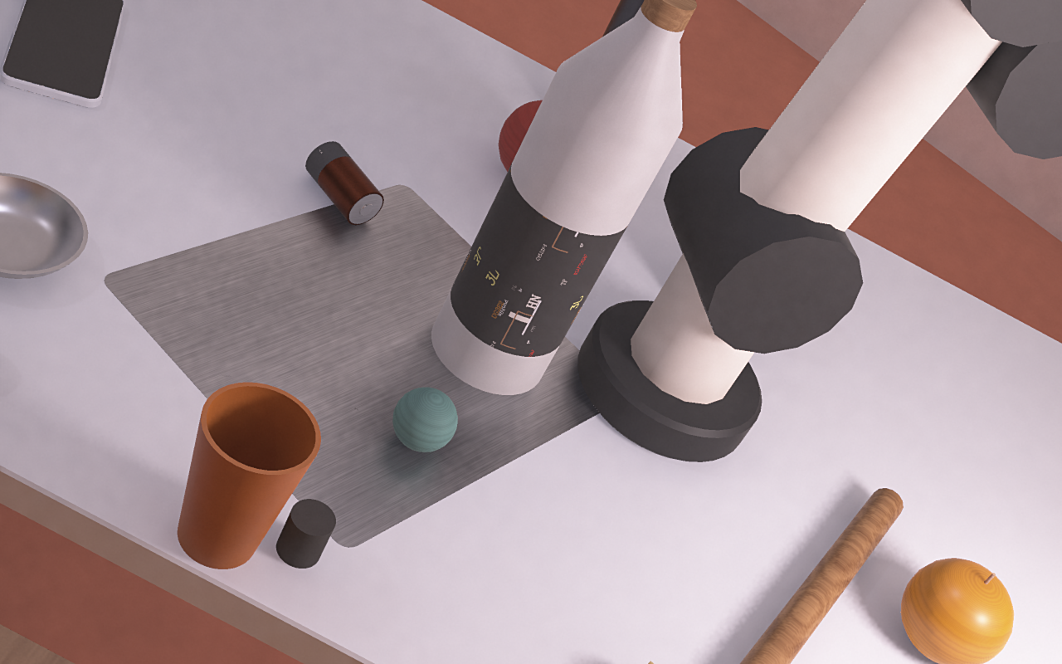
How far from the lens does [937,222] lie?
296.8 centimetres

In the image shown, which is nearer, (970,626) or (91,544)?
(91,544)

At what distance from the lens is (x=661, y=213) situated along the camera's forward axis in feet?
4.273

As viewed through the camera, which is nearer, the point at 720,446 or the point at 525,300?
the point at 525,300

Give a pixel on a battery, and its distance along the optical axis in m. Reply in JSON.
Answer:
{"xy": [344, 183], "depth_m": 1.103}

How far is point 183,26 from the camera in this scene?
1.220m

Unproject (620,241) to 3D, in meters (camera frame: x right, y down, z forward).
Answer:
(0.076, -0.076, 1.244)

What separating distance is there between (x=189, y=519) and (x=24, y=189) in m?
0.293

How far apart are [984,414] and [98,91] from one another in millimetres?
782

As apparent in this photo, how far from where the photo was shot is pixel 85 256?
38.60 inches

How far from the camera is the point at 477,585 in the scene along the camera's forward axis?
0.908 metres

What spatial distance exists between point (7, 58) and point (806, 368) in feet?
2.209

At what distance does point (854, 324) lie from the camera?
129.5 centimetres

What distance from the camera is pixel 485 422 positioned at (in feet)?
3.338

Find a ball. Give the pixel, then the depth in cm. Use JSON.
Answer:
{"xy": [425, 419], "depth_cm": 94.2}

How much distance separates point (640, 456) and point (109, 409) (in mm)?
376

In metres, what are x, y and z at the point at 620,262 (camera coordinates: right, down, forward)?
(0.074, -0.058, 1.222)

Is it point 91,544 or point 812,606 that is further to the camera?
point 812,606

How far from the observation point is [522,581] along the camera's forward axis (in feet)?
3.036
